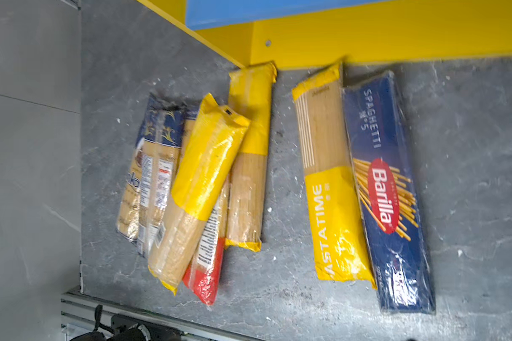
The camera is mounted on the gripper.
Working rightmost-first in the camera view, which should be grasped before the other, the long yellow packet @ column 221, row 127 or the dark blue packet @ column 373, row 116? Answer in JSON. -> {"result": "the dark blue packet"}
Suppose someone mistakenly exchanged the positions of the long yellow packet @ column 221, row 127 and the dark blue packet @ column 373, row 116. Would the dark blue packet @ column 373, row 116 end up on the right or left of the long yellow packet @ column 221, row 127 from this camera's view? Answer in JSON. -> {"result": "left"}
